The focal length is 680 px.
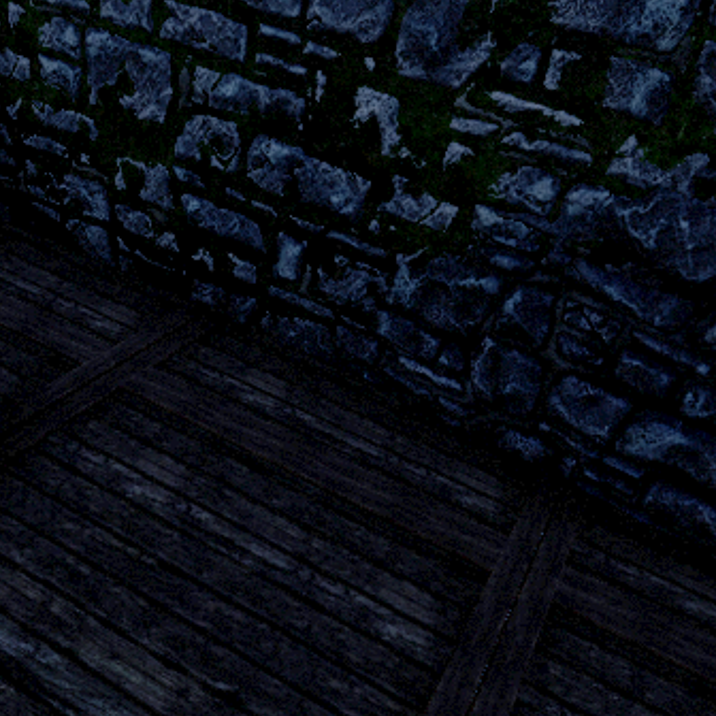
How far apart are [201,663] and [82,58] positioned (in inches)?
173

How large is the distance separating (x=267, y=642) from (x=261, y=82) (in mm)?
3465

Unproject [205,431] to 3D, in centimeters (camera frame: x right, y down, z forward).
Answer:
(-99, 49, 431)

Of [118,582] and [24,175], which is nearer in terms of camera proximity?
[118,582]

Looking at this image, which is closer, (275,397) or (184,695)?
(184,695)

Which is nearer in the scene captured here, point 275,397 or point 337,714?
point 337,714

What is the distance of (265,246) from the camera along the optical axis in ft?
16.8

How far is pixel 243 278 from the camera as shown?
5328mm

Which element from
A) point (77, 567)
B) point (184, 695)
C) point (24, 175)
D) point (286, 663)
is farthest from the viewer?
point (24, 175)

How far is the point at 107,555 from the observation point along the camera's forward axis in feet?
10.9

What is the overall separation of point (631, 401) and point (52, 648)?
348 centimetres

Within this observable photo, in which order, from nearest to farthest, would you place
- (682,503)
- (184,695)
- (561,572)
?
(184,695)
(561,572)
(682,503)

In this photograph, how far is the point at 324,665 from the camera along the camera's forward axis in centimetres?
303

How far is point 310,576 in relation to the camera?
3475 mm

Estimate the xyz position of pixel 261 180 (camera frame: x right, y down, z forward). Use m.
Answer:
(-0.69, -1.19, 4.92)

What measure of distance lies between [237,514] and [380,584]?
898 millimetres

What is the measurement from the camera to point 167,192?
5323 mm

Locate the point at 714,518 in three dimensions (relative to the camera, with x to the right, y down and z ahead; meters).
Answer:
(2.08, 0.97, 4.09)

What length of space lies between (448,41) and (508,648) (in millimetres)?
3245

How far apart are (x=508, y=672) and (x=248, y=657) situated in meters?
1.26

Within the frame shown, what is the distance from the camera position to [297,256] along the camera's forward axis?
16.5 ft

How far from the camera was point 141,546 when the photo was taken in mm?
3422

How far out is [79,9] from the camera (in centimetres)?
502
